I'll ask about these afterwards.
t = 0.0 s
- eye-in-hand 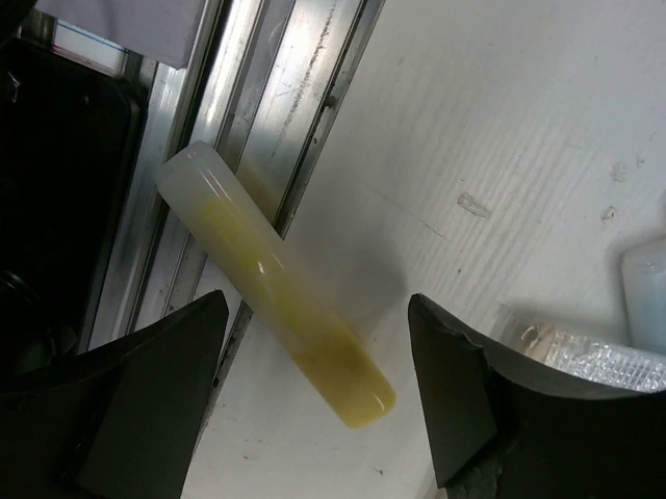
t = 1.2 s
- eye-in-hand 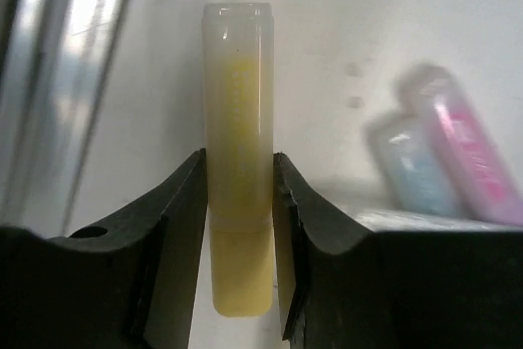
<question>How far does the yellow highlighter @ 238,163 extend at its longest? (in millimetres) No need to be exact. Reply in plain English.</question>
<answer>close to 113mm</answer>
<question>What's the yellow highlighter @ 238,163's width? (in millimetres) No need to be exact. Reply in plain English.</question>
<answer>I'd estimate 23mm.</answer>
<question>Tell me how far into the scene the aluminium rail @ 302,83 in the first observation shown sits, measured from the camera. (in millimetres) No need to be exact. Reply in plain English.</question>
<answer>About 126mm.</answer>
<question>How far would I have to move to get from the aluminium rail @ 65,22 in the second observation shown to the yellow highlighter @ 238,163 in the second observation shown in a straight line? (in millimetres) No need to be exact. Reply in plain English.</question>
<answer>91mm</answer>
